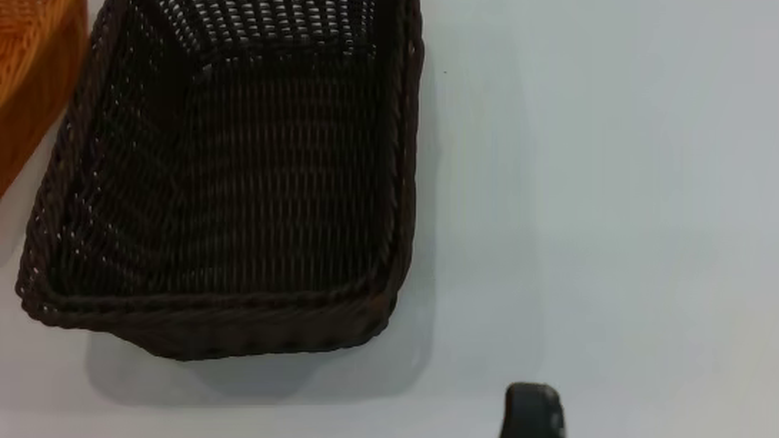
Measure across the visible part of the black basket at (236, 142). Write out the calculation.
Actual span ~ 20.0 cm
Edges: (59, 134), (416, 152)
Apparent span = sqrt((416 - 59)**2 + (152 - 134)**2) = 357 px
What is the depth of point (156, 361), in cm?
49.8
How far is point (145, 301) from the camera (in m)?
0.434
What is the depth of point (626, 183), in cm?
55.5
